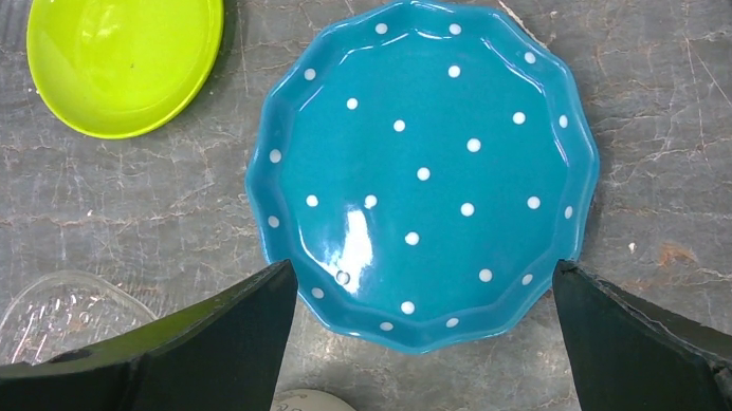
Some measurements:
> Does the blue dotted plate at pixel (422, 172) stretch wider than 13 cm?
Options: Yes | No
Yes
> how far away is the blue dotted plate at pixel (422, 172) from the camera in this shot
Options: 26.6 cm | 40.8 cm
26.6 cm
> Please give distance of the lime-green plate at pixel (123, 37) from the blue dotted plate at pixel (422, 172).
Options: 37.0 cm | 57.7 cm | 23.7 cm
23.7 cm
